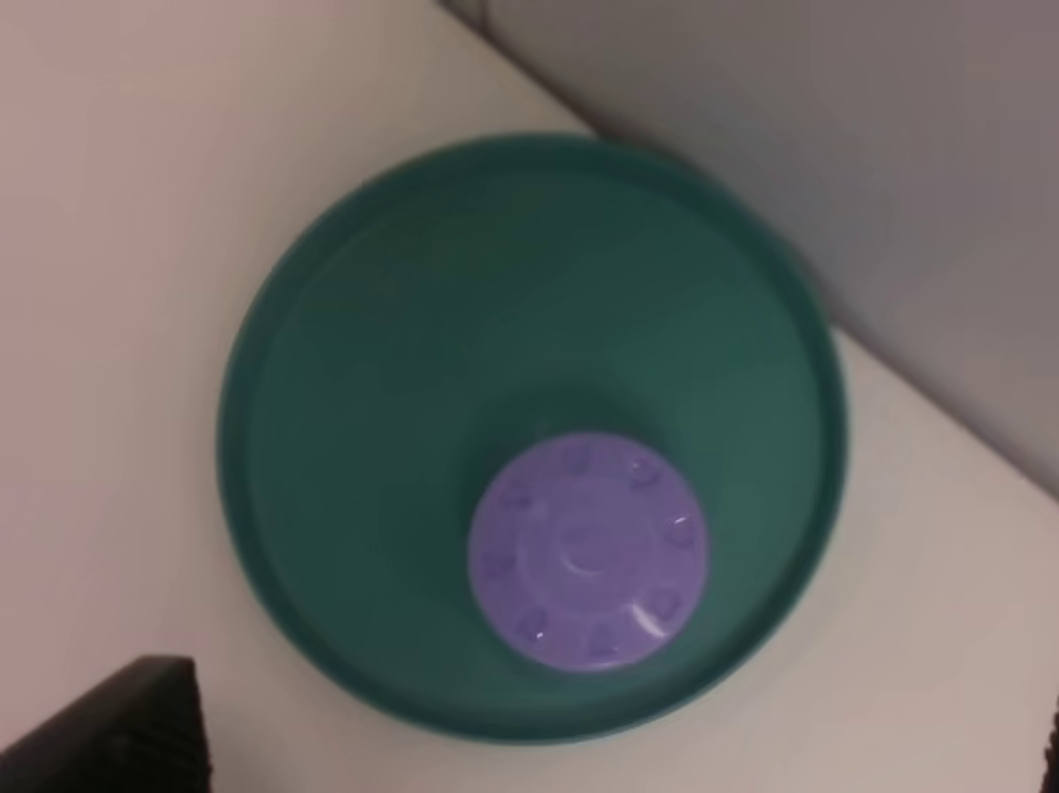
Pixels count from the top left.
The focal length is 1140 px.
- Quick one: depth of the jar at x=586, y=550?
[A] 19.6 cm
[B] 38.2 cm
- [B]
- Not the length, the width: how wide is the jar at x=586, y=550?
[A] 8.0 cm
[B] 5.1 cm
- [A]
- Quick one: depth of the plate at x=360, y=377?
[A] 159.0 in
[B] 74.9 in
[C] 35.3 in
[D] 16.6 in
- [D]
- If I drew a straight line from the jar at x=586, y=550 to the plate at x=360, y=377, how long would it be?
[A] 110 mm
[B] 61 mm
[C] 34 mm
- [A]
